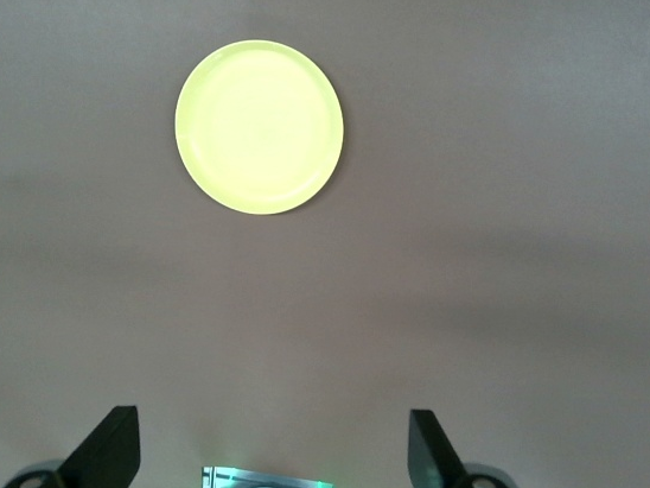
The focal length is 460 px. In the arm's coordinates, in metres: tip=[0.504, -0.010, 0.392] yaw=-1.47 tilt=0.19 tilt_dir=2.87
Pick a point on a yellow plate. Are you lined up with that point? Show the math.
Yellow plate: at (260, 118)
Spot straight below the gripper: (320, 206)
Gap right in the image ≈ -0.066 m
Gap up in the image ≈ 0.100 m
Image right, in the arm's axes = (cos(yaw), sin(yaw)) = (cos(-1.47), sin(-1.47)) = (0.101, -0.995)
Image up, in the arm's axes = (-sin(yaw), cos(yaw)) = (0.995, 0.101)
Move = gap right · image right + gap up · image up = -0.066 · (0.101, -0.995) + 0.100 · (0.995, 0.101) = (0.093, 0.076) m
New position = tip + move = (0.504, -0.010) + (0.093, 0.076) = (0.597, 0.066) m
Distance to move = √(0.093² + 0.076²) = 0.120 m
Lined up (within 0.02 m)? 0.120 ≥ 0.02, so no
